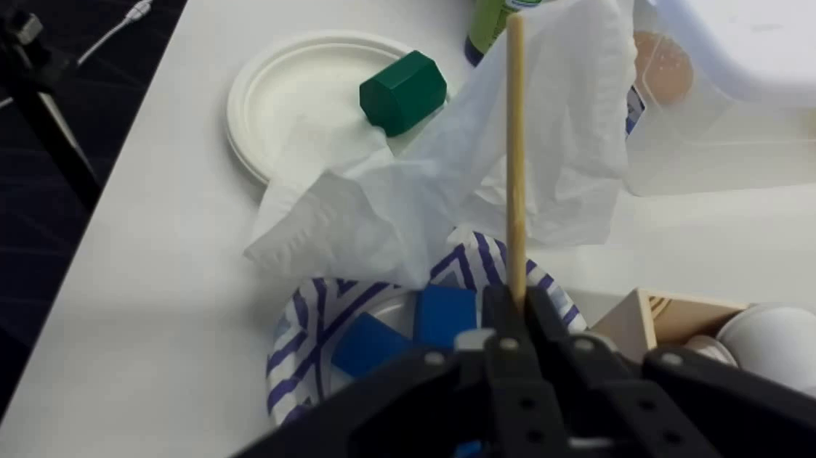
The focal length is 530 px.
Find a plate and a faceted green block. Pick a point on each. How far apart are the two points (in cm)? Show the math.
Plate: pixel (296, 87), depth ≈ 35.1 cm
Faceted green block: pixel (402, 95), depth ≈ 32.2 cm
Gap in the image plane ≈ 7.2 cm
Depth gap = 35.1 − 32.2 = 2.9 cm
Total distance = √(gap in the image plane² + depth gap²) = √(7.2² + 2.9²) = 7.8 cm
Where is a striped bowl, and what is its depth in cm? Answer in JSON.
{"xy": [285, 378], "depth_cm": 22.2}
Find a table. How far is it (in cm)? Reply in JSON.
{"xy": [166, 327], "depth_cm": 26.1}
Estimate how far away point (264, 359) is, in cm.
26.2
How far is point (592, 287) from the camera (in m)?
0.320
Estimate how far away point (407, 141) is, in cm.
34.4
